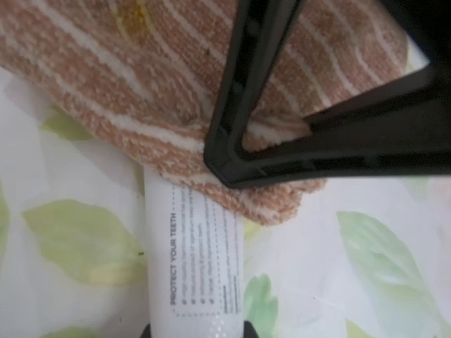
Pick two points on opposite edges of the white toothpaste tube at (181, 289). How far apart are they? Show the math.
Actual size ≈ 3.0 cm
Opposite edges: (148, 291), (240, 288)
Size in the image = √((240 - 148)² + (291 - 288)²) = 92 px
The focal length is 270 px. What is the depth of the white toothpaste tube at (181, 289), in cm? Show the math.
Distance = focal length · actual size / size in the image = 270 · 3.0 / 92 = 8.8 cm
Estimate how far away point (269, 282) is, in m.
0.110
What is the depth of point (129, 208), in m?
0.105
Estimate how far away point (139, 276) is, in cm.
10.0
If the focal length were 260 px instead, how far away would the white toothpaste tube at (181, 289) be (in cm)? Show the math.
Distance = focal length · actual size / size in the image = 260 · 3.0 / 92 = 8.5 cm
